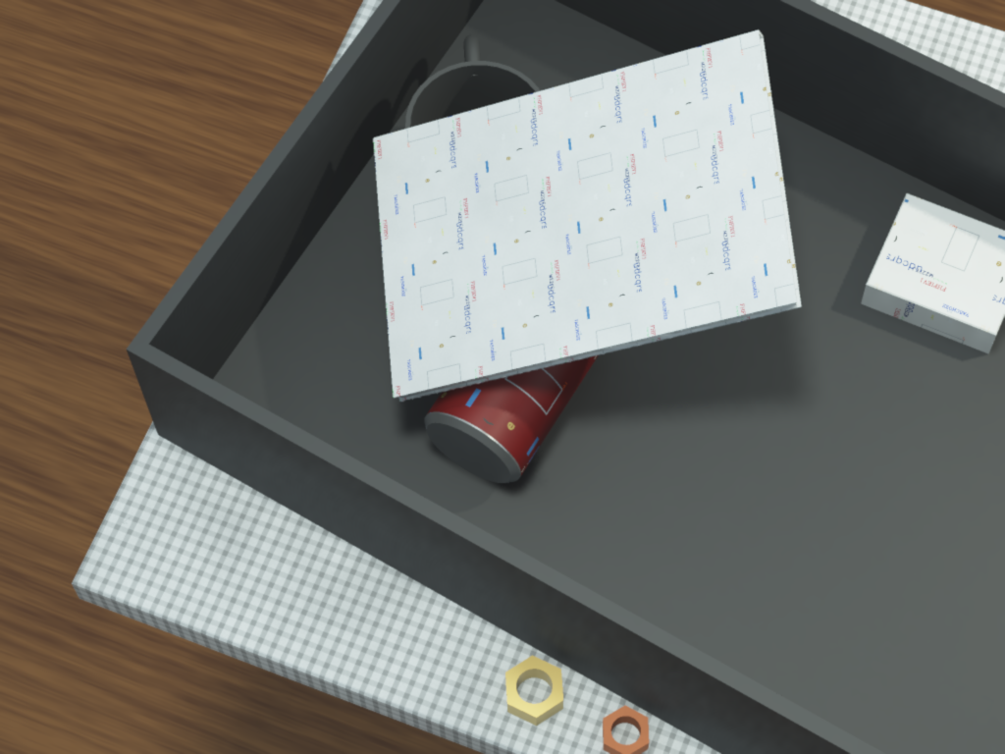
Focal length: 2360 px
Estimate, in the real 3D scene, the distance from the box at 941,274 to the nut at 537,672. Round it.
About 0.3 metres
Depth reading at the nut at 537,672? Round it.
About 1.4 metres
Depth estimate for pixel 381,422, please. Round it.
About 1.4 metres
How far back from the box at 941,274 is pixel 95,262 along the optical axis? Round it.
About 0.9 metres
